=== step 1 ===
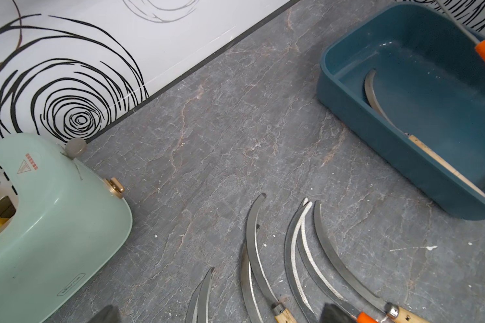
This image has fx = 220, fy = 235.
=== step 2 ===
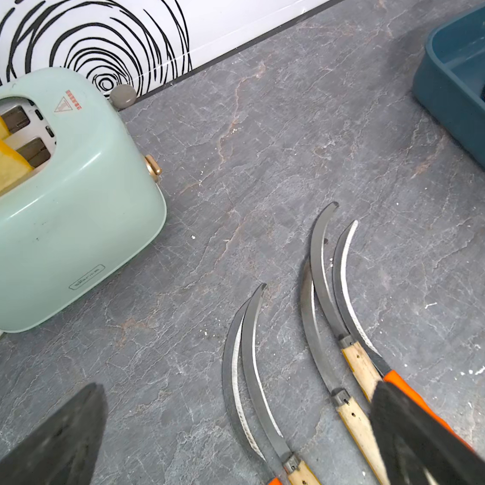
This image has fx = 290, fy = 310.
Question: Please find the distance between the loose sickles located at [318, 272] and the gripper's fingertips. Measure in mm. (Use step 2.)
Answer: The loose sickles located at [318, 272] are 265 mm away.

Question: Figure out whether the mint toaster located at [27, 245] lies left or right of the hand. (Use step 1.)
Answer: Left, that's it.

